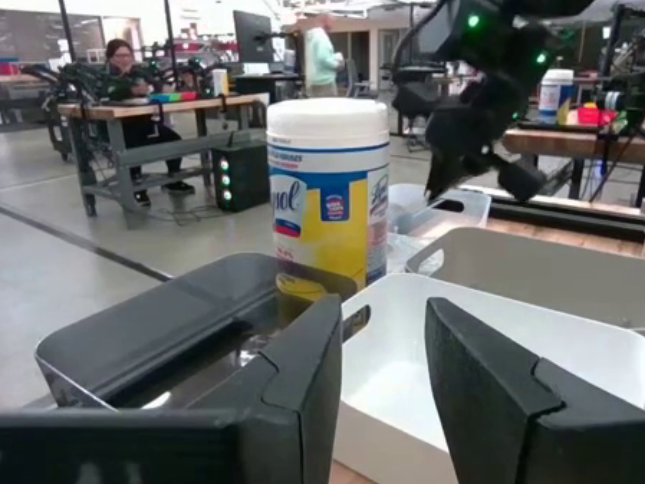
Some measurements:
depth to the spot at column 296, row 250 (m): 0.40
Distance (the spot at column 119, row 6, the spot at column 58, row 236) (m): 3.04
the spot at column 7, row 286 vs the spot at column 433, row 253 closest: spot at column 433, row 253
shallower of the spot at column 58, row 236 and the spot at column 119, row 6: spot at column 58, row 236
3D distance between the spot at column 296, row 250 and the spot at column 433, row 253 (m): 0.14
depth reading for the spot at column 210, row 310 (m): 0.41
